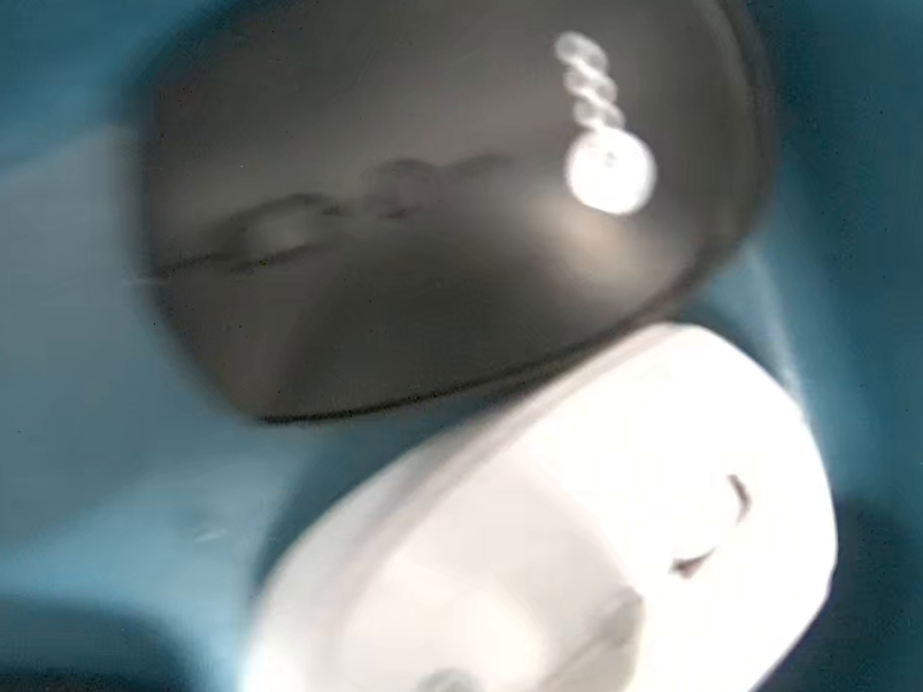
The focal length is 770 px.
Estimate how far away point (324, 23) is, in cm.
10.7
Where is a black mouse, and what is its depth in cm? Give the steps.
Location: (459, 148)
Opposite edges: (144, 238), (769, 74)
Size in pixels = sqrt((769 - 144)**2 + (238 - 74)**2) = 646 px
True size ~ 9.4 cm
Distance from the camera = focal length * true size / size in pixels = 770 * 9.4 / 646 = 11.2 cm
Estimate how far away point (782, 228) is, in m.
0.129
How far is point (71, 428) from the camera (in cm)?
13.5
